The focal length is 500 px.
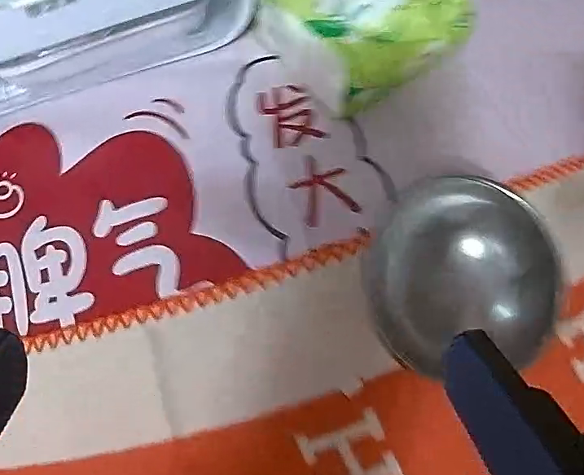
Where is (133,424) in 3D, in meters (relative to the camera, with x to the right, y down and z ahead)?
(-0.085, 0.106, 0.256)

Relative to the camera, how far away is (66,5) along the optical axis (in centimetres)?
24.1

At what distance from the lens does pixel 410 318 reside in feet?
0.80

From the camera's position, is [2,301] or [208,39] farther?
[208,39]

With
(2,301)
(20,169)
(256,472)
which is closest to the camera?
(256,472)

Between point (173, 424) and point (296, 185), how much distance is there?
16.3 cm

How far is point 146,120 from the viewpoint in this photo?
0.33 m

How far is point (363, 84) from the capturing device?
307 millimetres

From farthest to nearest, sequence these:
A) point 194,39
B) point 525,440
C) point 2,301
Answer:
point 194,39, point 2,301, point 525,440

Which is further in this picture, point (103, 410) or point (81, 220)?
point (81, 220)

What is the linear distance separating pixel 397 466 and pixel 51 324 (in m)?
0.22

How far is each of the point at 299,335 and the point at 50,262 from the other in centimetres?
15.9

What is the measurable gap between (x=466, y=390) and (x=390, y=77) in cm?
25.4

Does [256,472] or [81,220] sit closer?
[256,472]

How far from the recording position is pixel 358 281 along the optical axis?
294mm

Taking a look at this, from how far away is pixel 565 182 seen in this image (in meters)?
0.33

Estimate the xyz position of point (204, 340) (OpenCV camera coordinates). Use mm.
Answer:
(-49, 58, 276)

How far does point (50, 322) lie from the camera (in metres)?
0.27

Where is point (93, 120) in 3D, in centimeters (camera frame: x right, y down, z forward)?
(-14.0, -8.2, 32.9)

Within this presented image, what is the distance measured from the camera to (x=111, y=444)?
250 millimetres

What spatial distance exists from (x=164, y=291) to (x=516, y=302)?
0.20m

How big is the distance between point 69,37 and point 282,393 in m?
0.24

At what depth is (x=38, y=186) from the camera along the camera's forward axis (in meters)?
0.31
